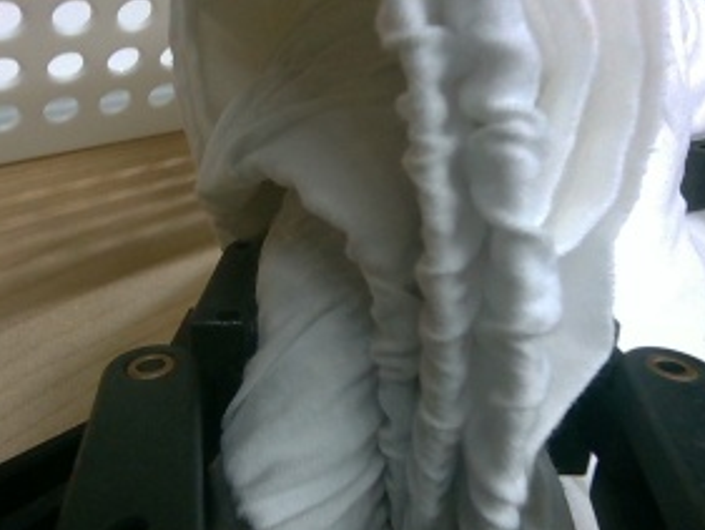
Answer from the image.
Is pixel 646,423 less than 2.9 centimeters away from where the picture was taken? Yes or no?
No.
Length of the straight line joining pixel 360,400 and pixel 307,305? (in cm)
They're about 1.5 centimeters apart.
Compute the depth of pixel 307,305 in camera coordinates. (in cm)
Roughly 7.5 centimeters from the viewpoint.
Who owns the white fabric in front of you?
I can't tell from the photo who owns it.
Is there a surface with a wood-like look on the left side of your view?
Yes, a brown surface with a wood-like look is on the left.
Work out how far the spot at 437,270 is from the camera's viewpoint. (in cm)
The camera is 6.1 centimeters from the spot at 437,270.
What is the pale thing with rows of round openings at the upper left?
It is a perforated panel, possibly the side of a basket or bin.
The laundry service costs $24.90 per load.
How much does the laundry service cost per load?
$24.90 per load.
